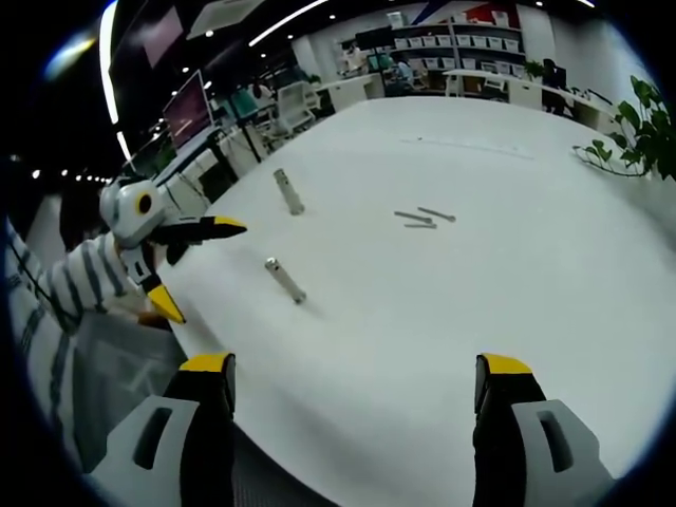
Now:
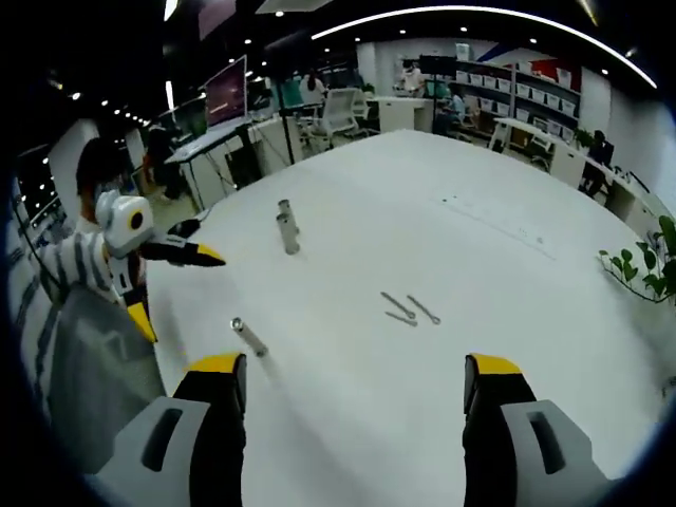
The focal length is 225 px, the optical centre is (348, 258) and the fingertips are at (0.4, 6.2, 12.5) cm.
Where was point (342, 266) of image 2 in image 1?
[350, 206]
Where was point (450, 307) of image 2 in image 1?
[458, 208]
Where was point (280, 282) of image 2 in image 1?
[297, 236]
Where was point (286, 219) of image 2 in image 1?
[286, 181]
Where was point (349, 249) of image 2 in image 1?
[350, 193]
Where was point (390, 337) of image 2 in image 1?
[416, 242]
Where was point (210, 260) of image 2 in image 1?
[230, 229]
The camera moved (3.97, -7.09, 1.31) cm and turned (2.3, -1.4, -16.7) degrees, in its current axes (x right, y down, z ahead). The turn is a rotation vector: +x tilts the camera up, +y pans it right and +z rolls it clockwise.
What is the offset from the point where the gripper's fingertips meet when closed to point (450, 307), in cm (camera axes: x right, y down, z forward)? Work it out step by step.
Same point in image 1: (458, 208)
Lens distortion: too large to triangulate
Estimated depth ≈ 25.1 cm
Right of the camera ≈ 12.5 cm
Down from the camera ≈ 6.0 cm
From the fingertips = (right, down, depth) - fingertips = (12.5, 6.0, 25.1) - (0.4, 6.2, 12.5) = (12.1, -0.2, 12.6) cm
Between the fingers? no
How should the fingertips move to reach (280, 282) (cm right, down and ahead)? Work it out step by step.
Same point in image 1: (297, 236)
Lens distortion: small
With the camera's turn undone = (297, 236) rotated by (-2.3, 1.4, 16.7) degrees = (310, 232)
Parallax in y = 232 - 282 = -50 px
Pixels from centre = 232 - 258 = -26 px
Depth = (focal length · move down - pixels from centre · move ahead) / parallax = (225 · (-7.09) - (-26) · 1.31) / (-50) = (-1595.25 - (-34.06)) / (-50) = -1561.19 / (-50) = 31.2 cm
Right of the camera ≈ -9.7 cm
Down from the camera ≈ 3.4 cm
From the fingertips = (right, down, depth) - fingertips = (-9.7, 3.4, 31.2) - (0.4, 6.2, 12.5) = (-10.1, -2.8, 18.7) cm
Between the fingers? no
